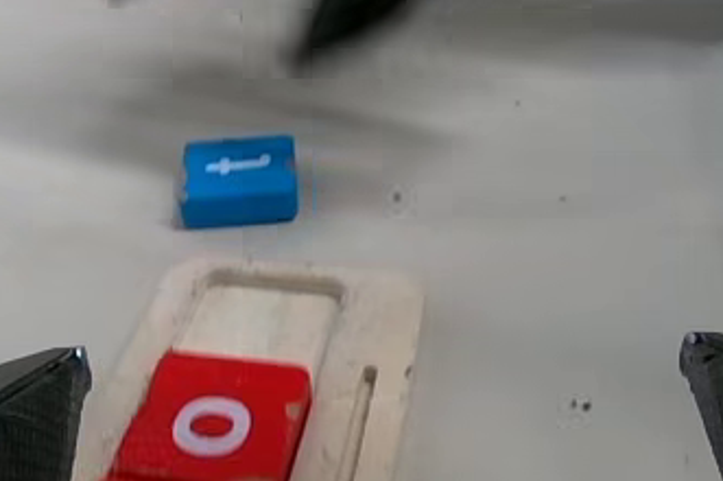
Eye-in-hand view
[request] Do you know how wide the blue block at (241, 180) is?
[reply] It measures about 0.030 m.
